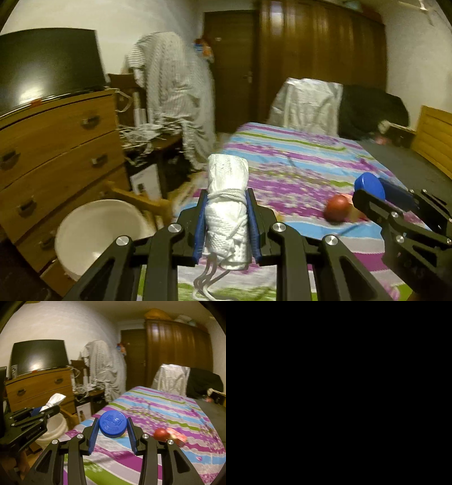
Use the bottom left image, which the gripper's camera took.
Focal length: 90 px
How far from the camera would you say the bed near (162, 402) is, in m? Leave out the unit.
0.741

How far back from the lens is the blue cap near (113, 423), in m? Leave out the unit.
0.106

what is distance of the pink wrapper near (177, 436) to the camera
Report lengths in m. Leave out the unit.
0.300

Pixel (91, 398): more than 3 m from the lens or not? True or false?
False.

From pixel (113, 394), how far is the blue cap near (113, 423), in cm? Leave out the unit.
143.3

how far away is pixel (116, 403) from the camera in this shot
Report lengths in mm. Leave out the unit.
691

